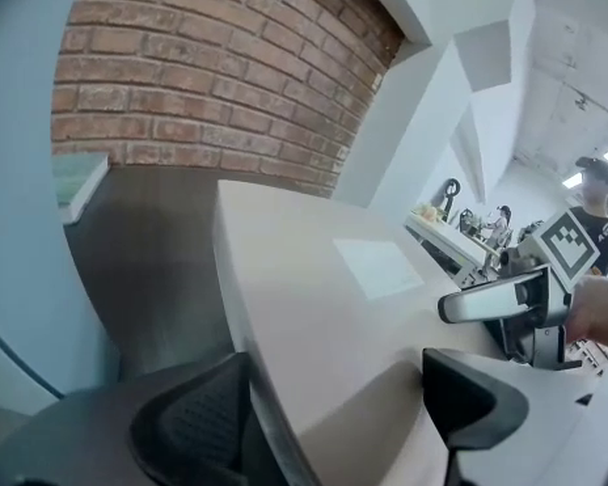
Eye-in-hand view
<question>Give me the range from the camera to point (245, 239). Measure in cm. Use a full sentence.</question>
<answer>From where the picture was taken, point (245, 239) is about 10.4 cm away.</answer>
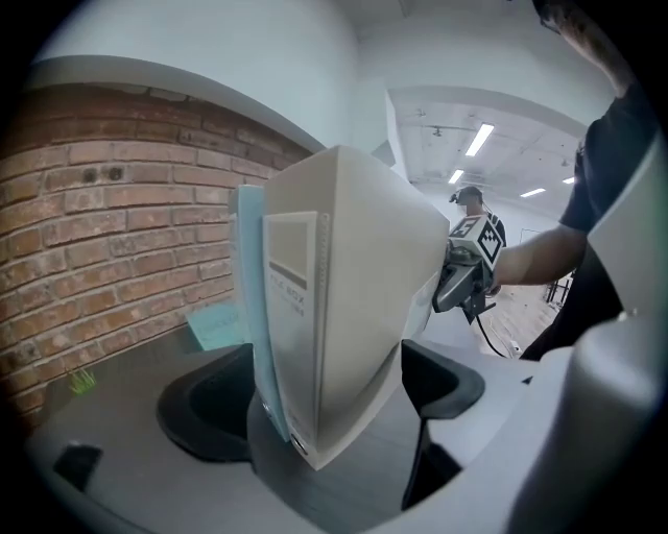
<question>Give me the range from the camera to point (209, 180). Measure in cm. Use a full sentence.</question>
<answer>From where the picture was taken, point (209, 180) is about 37.4 cm away.</answer>
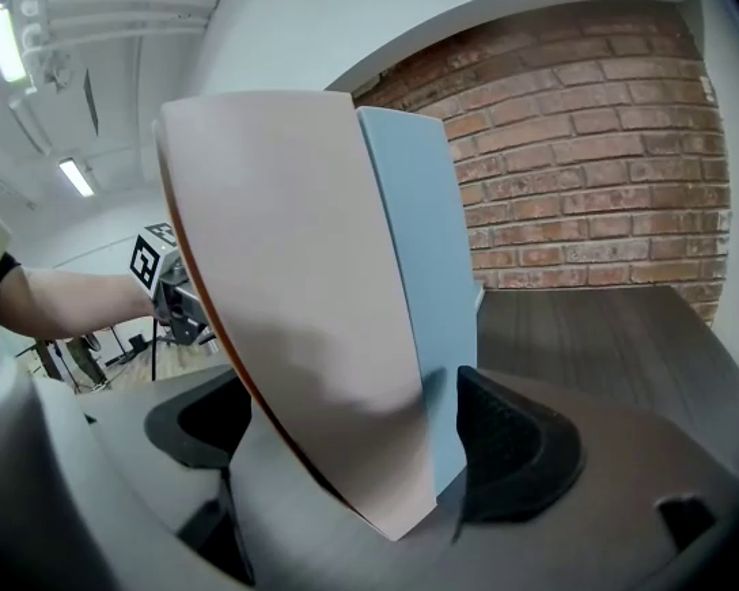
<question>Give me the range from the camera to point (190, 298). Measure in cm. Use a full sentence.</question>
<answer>From where the picture was taken, point (190, 298) is about 17.2 cm away.</answer>
